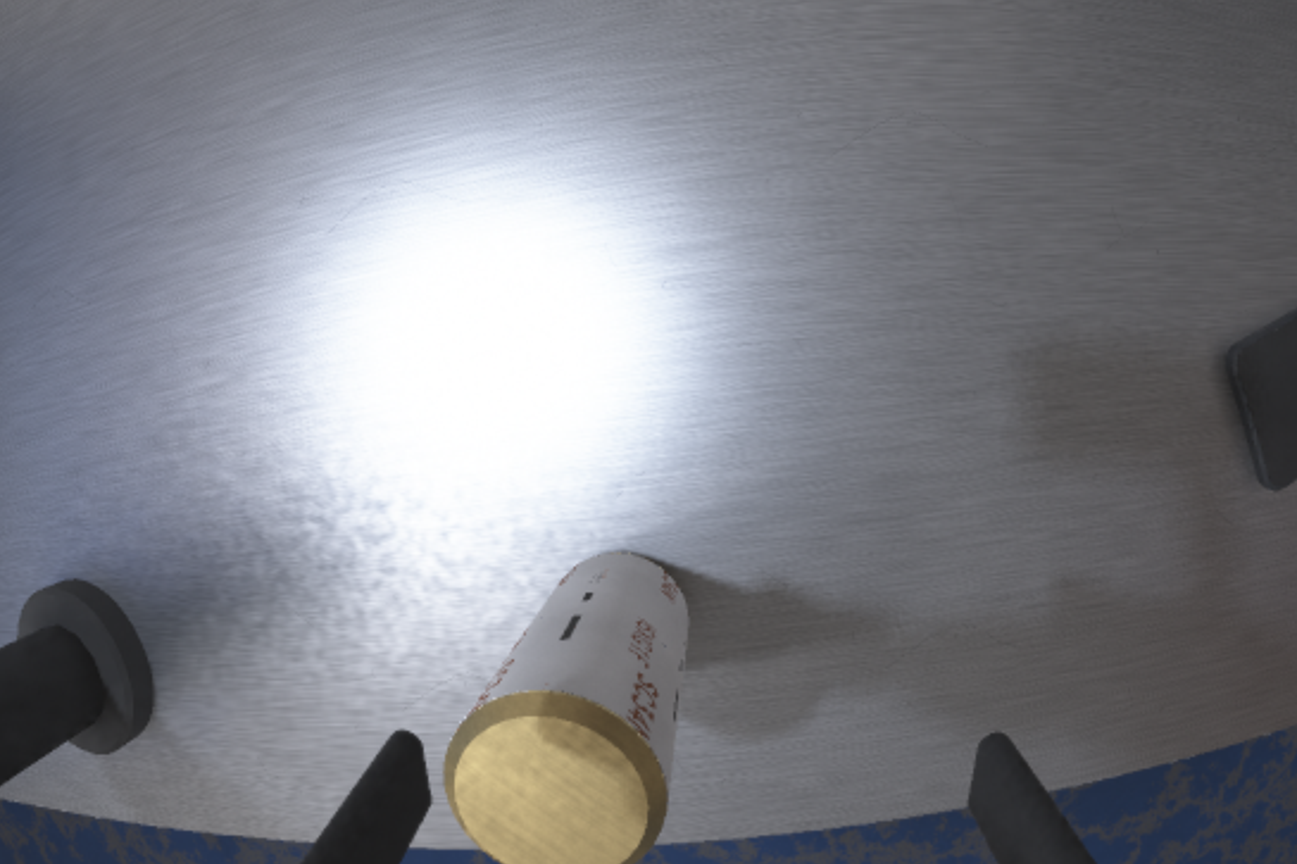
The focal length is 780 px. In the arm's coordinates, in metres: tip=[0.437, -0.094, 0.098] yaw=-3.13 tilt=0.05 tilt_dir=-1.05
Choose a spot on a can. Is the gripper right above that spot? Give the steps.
Can: at (577, 727)
Going straight down, the gripper lands at: (711, 541)
Error right in the image ≈ -0.027 m
Error up in the image ≈ -0.010 m
Image right, in the arm's axes = (cos(yaw), sin(yaw)) = (cos(-3.13), sin(-3.13)) = (-1.000, -0.012)
Image up, in the arm's axes = (-sin(yaw), cos(yaw)) = (0.012, -1.000)
Move = error right · image right + error up · image up = -0.027 · (-1.000, -0.012) + (-0.010) · (0.012, -1.000) = (0.027, 0.010) m
New position = tip + move = (0.437, -0.094) + (0.027, 0.010) = (0.464, -0.084) m
Distance to move = √(0.027² + 0.010²) = 0.029 m
Lined up (within 0.02 m)? 0.029 ≥ 0.02, so no
